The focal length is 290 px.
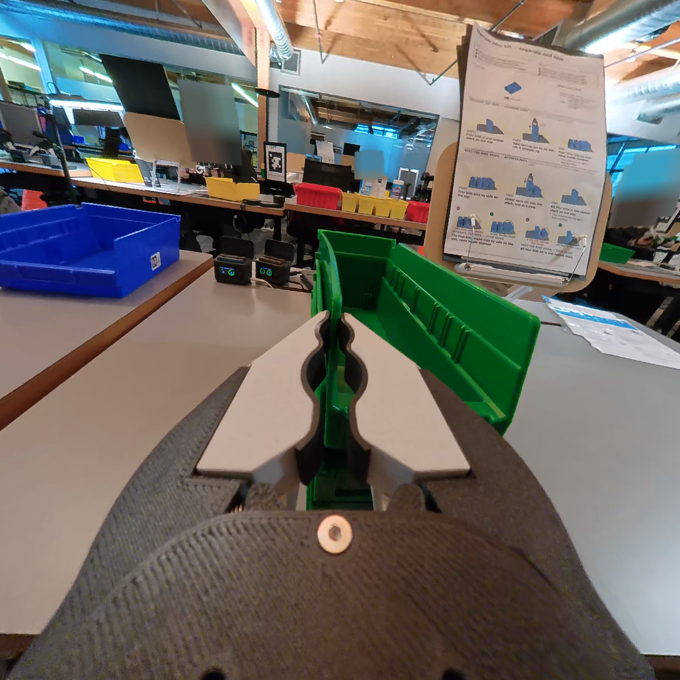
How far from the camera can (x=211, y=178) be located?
68.15 inches

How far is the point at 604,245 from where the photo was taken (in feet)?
7.27

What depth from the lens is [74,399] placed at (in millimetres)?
310

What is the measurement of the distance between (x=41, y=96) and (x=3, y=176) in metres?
0.58

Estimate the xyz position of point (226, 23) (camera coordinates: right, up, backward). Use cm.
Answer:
(-152.9, 426.7, -384.3)

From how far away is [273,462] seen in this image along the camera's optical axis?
66mm

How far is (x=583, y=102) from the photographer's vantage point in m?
0.54

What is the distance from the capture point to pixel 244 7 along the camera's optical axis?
14.483ft

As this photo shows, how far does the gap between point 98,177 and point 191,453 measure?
8.110 feet

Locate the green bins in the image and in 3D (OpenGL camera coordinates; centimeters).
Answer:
(434, 331), at (8.1, 0.7, -24.4)

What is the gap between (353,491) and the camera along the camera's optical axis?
6.61 inches

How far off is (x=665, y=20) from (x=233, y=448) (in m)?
5.10

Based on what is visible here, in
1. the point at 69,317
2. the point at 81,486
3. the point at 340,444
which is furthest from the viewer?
the point at 69,317

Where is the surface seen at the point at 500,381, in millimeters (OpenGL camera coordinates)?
(92, -24, -164)

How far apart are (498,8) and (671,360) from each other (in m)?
5.91

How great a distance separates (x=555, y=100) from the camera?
1.768 ft

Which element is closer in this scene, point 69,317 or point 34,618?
point 34,618

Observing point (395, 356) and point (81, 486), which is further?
point (81, 486)
